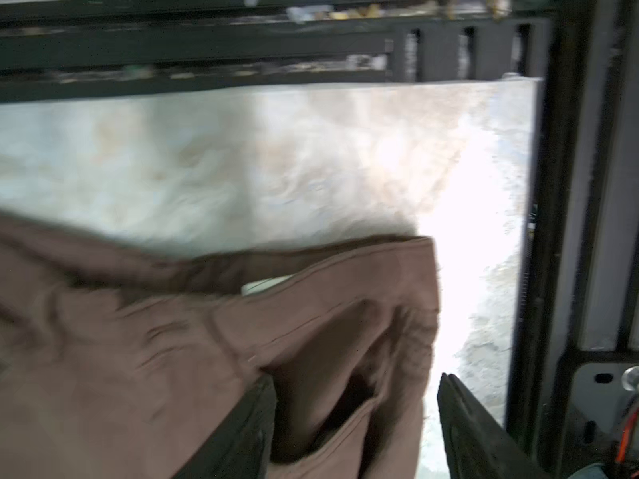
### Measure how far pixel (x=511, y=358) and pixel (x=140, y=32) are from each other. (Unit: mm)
298 mm or so.

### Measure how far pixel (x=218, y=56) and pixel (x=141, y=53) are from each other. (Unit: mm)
51 mm or so.

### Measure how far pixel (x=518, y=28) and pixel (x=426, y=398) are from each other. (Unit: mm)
213 mm or so.

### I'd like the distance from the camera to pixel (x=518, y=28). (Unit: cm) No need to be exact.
It's about 13 cm away.

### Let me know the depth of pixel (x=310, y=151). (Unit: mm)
Somewhere near 149 mm.

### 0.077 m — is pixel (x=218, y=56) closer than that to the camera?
no

